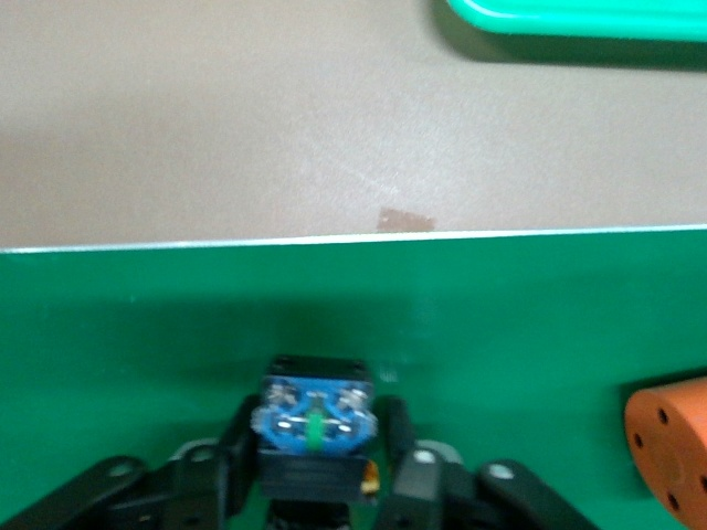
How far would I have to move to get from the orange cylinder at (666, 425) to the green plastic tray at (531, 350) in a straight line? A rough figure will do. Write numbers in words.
Forty-seven millimetres
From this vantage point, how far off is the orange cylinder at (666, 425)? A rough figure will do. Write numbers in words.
One hundred forty millimetres
